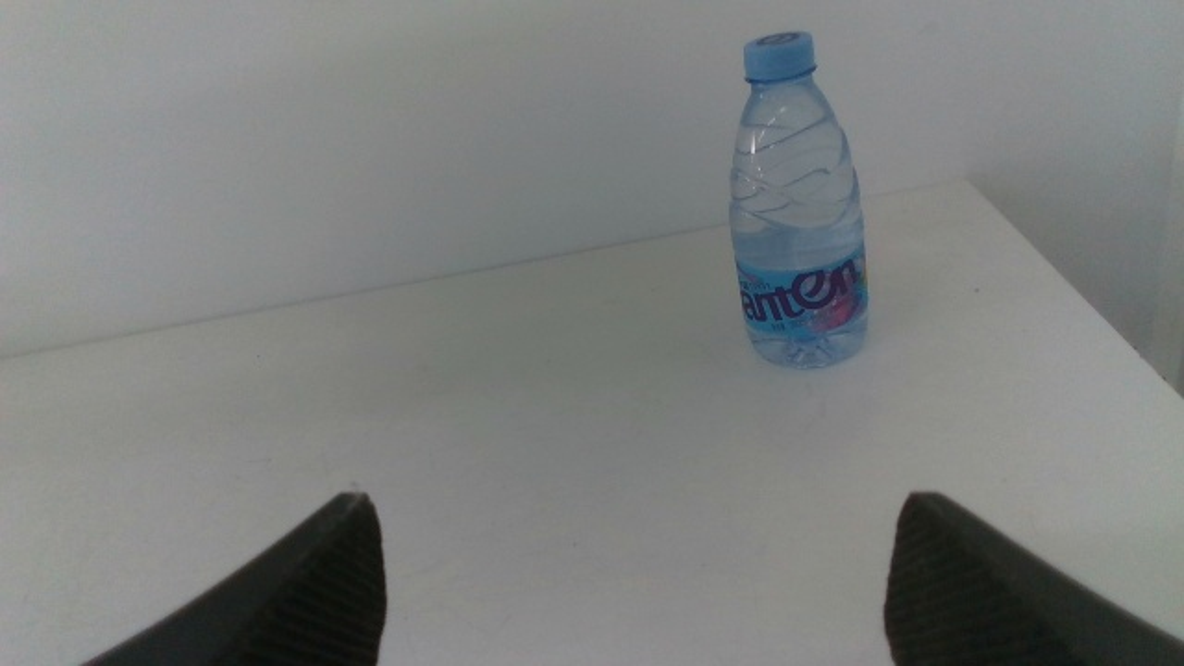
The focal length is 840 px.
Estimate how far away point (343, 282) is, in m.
0.672
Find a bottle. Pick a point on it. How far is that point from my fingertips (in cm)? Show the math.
Where the fingertips would meet: at (638, 554), depth ≈ 11.9 cm
Bottle: at (796, 215), depth ≈ 39.6 cm
Ahead = object depth - fingertip depth = 39.6 - 11.9 = 27.7 cm
Right of the fingertips ≈ 9.0 cm
Down from the fingertips ≈ -8.6 cm
Straight-line distance = sqrt(ahead^2 + right^2 + down^2) = sqrt(27.7^2 + 9.0^2 + (-8.6)^2) = 30.4 cm
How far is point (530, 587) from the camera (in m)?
0.350
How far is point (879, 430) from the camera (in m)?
0.387
